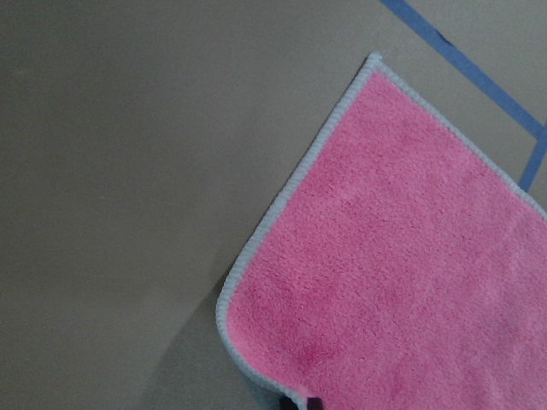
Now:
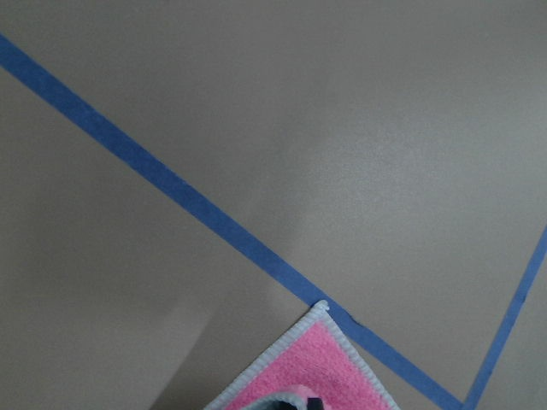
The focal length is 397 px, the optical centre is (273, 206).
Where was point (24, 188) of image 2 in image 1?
out of view
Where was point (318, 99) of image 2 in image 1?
out of view
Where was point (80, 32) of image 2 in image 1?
out of view
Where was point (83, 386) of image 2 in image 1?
[223, 78]
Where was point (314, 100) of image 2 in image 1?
out of view
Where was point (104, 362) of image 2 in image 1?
[238, 58]
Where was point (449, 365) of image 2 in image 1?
[529, 92]
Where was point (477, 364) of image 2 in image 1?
out of view
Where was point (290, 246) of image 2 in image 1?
out of view
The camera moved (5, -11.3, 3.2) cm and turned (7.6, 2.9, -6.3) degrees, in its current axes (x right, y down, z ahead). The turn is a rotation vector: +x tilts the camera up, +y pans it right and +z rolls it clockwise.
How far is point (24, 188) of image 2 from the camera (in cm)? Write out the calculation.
Same point in image 1: out of view, so can't triangulate
Estimated depth ≈ 15.9 cm
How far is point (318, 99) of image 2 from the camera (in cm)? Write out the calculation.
Same point in image 1: out of view, so can't triangulate
Estimated depth ≈ 20.8 cm
